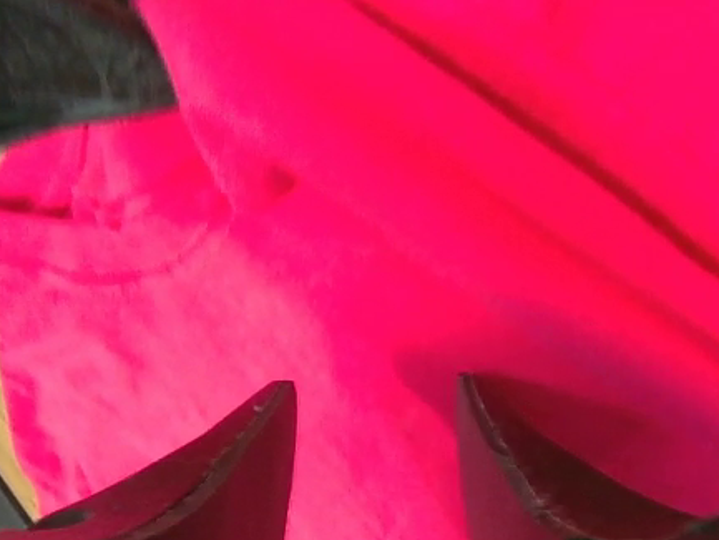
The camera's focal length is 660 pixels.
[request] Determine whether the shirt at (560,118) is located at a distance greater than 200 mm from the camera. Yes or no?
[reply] No.
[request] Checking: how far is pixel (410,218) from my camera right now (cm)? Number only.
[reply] 11.7
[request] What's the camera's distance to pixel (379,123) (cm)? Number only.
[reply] 11.9
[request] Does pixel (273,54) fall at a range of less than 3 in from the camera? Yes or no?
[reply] No.
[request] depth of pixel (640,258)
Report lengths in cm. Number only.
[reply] 10.6
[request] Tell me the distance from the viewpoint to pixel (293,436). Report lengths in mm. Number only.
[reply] 133
